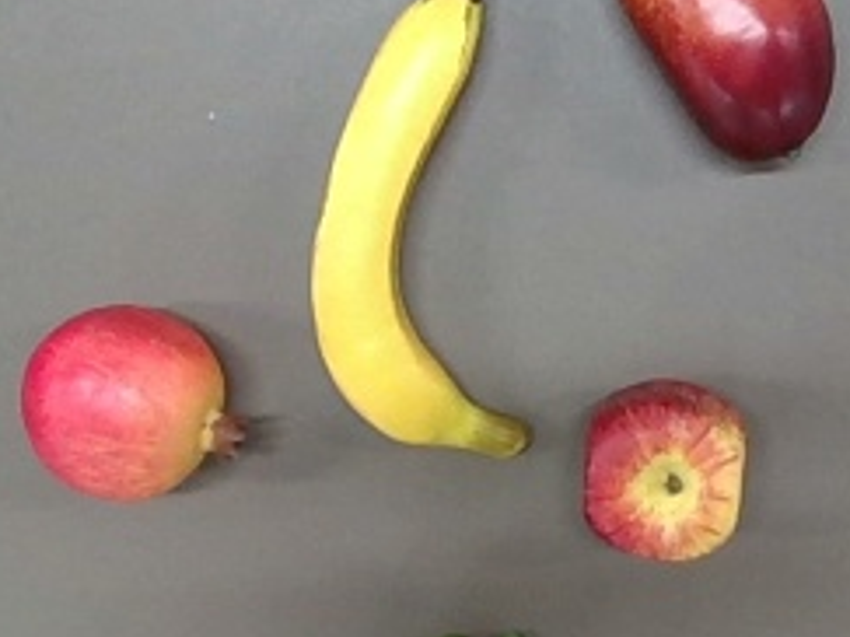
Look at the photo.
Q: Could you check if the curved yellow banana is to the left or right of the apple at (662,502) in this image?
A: left
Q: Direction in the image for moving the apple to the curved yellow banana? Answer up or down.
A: up
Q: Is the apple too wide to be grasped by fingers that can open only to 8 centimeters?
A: no
